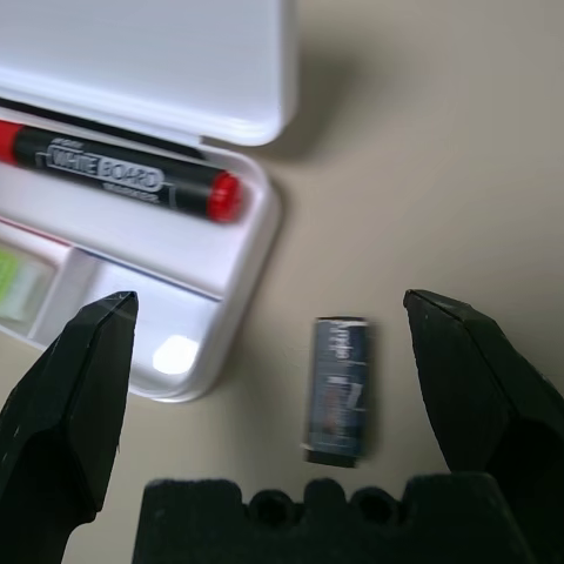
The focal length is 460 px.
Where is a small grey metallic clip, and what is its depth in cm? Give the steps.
Location: (341, 389)
Opposite edges: (332, 465), (346, 317)
Apparent span = √((346 - 332)² + (465 - 317)²) = 149 px
Physical span ≈ 4.5 cm
Depth = focal length · physical span / apparent span = 460 · 4.5 / 149 = 13.9 cm
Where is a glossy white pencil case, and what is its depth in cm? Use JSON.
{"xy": [255, 253], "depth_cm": 15.8}
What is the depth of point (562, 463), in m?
0.069
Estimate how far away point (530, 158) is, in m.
0.150
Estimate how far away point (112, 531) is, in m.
0.150
